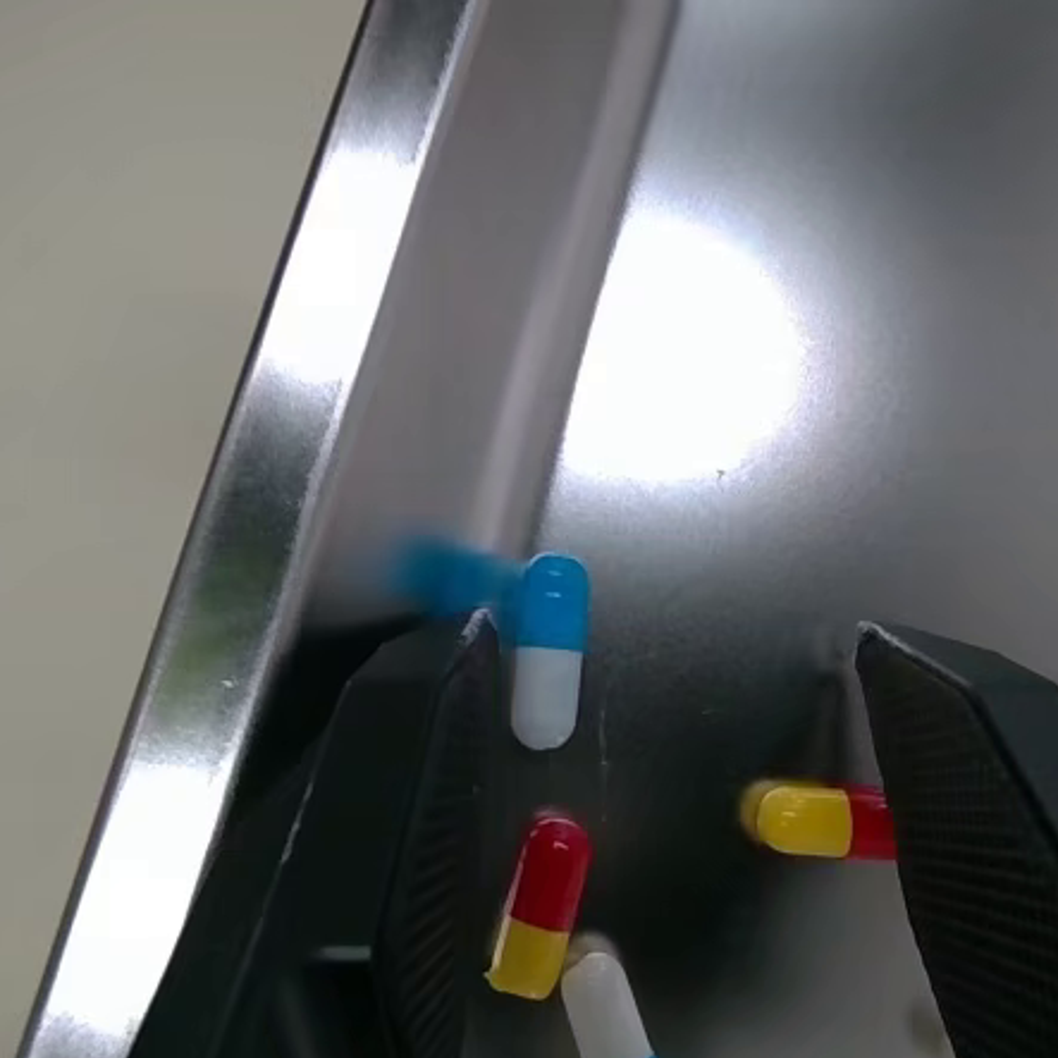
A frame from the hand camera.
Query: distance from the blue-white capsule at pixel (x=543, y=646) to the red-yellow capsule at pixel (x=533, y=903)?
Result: approx. 2.7 cm
